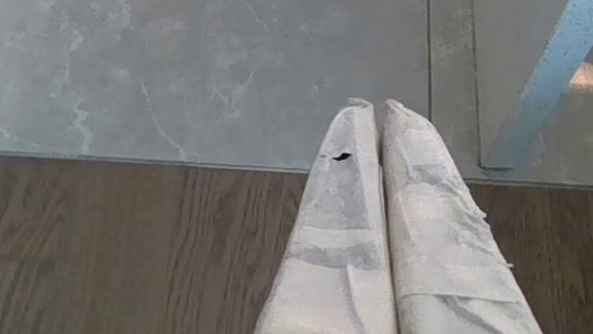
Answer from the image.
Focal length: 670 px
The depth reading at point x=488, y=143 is 77.2cm.
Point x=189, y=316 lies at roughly 72.8cm from the camera.
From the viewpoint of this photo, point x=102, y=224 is 77.3cm away.
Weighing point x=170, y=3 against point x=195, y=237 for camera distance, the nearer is point x=195, y=237.
